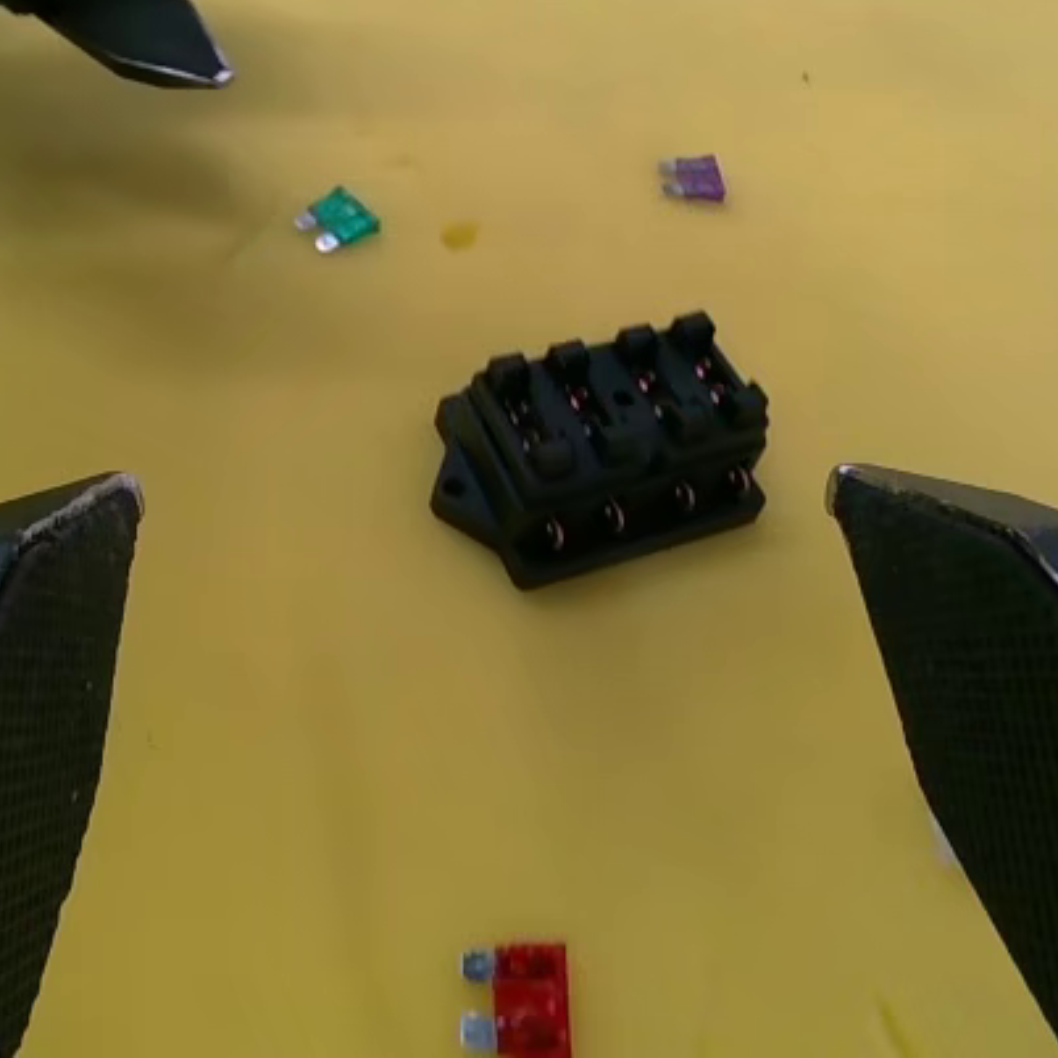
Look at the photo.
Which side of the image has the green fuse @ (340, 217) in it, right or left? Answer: left
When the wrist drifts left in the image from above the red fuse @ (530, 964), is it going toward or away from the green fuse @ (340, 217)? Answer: toward
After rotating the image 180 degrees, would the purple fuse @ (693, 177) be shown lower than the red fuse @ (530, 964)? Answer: yes
